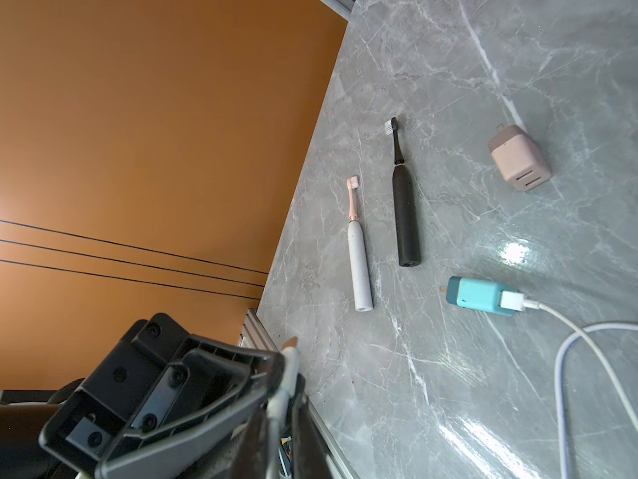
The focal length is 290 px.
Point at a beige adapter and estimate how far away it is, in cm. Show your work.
Location: (519, 159)
Opposite edges: (500, 126), (535, 186)
Apparent size = √((535 - 500)² + (186 - 126)²) = 69 px
Real size ≈ 6.3 cm
Depth = focal length × real size / apparent size = 290 × 6.3 / 69 = 26.5 cm
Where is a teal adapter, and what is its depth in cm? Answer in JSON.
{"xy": [478, 295], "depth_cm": 28.1}
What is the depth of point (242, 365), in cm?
12.6
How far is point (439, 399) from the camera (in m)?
0.326
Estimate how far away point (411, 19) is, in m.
0.470
